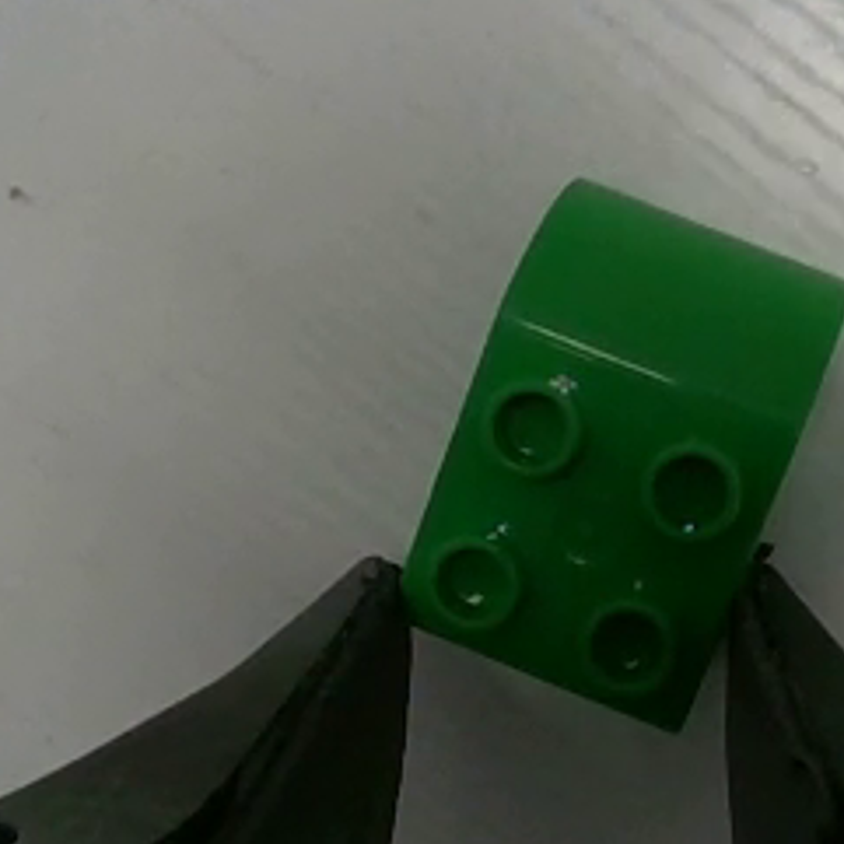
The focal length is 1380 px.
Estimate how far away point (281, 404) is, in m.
0.155
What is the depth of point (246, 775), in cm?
8.9
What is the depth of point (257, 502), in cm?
15.7
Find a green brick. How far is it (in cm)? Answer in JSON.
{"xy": [653, 362], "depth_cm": 12.8}
